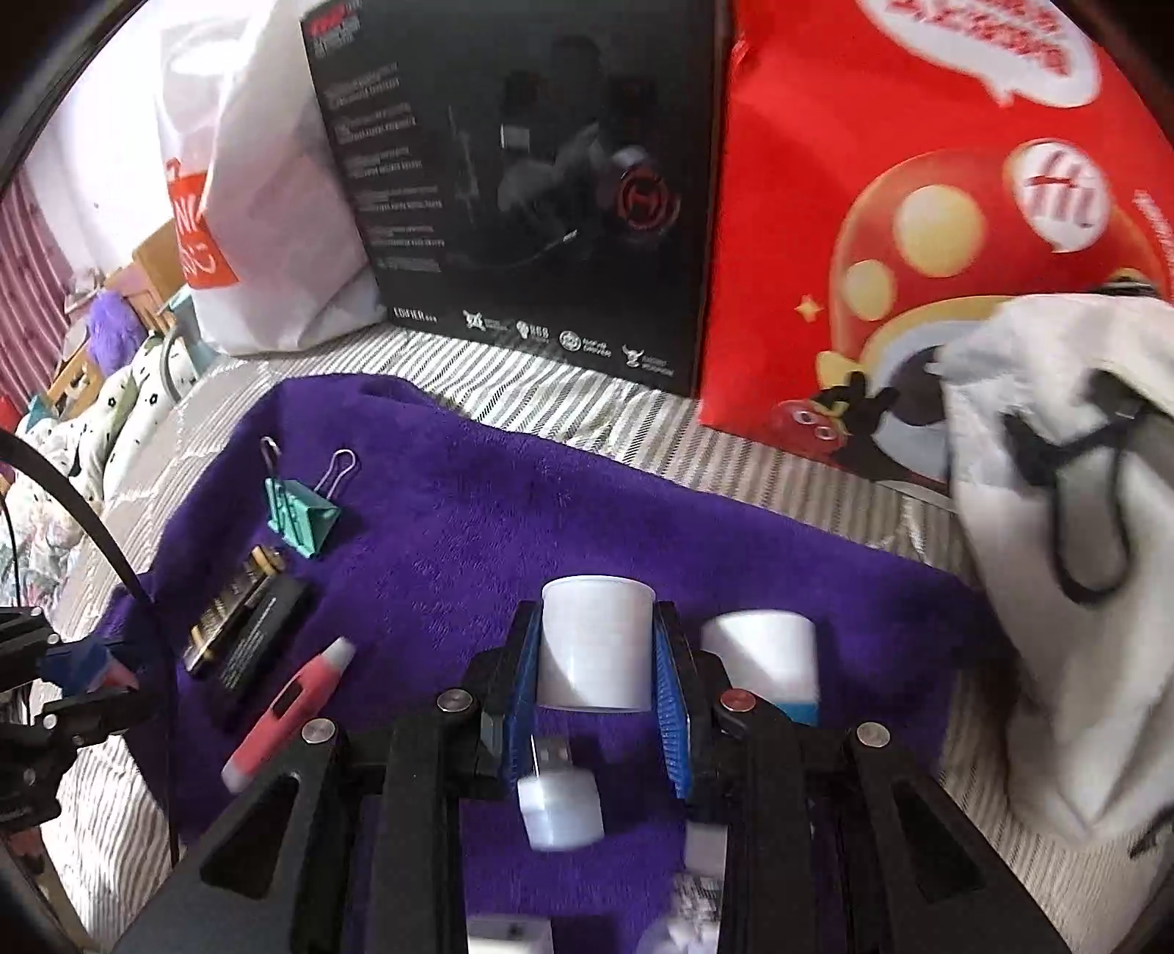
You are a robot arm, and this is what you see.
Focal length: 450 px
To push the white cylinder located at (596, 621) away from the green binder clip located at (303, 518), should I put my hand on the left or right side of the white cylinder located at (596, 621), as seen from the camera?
left
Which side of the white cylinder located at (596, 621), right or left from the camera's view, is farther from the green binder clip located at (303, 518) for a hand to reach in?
right
